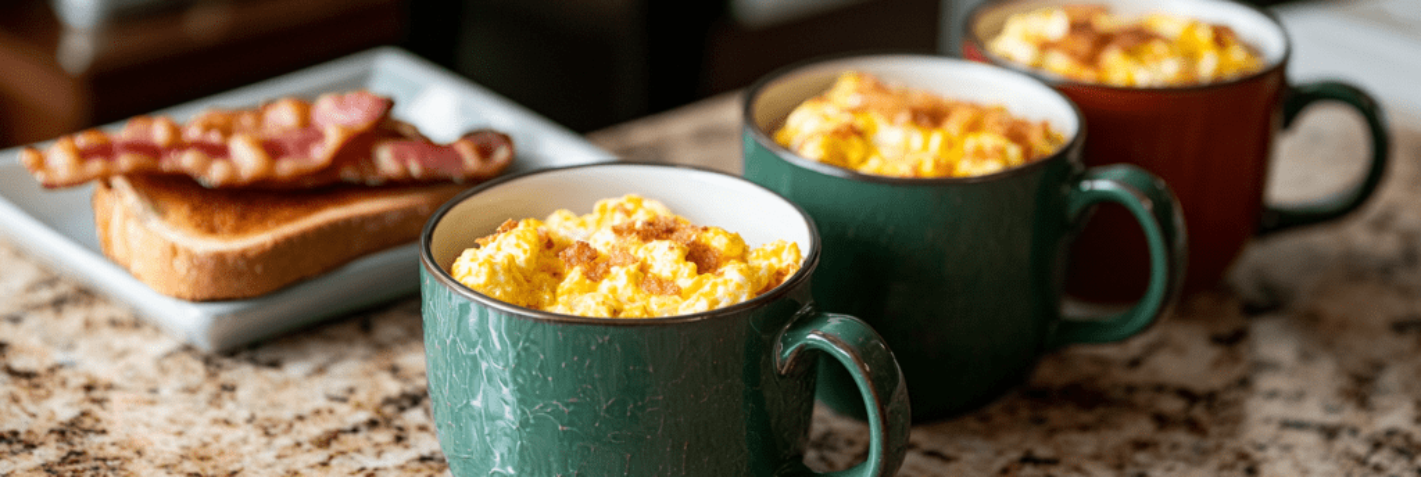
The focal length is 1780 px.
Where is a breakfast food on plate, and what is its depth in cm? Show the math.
Pixel: (276, 146)
Opposite edges: (20, 155), (511, 142)
Size in pixels = sqrt((511 - 20)**2 + (155 - 142)**2) = 491 px
Actual size ~ 16.1 cm
Depth = focal length * actual size / size in pixels = 1780 * 16.1 / 491 = 58.4 cm
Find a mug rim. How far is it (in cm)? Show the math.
Pixel: (601, 319)
Opposite edges: (419, 251), (818, 259)
Size in pixels = sqrt((818 - 419)**2 + (259 - 251)**2) = 399 px
Actual size ~ 10.0 cm
Depth = focal length * actual size / size in pixels = 1780 * 10.0 / 399 = 44.6 cm
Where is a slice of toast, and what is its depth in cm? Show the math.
Pixel: (249, 230)
Opposite edges: (101, 239), (462, 187)
Size in pixels = sqrt((462 - 101)**2 + (239 - 187)**2) = 365 px
Actual size ~ 11.6 cm
Depth = focal length * actual size / size in pixels = 1780 * 11.6 / 365 = 56.6 cm
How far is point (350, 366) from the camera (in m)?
0.555
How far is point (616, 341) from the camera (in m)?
0.426
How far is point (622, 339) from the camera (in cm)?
42.6
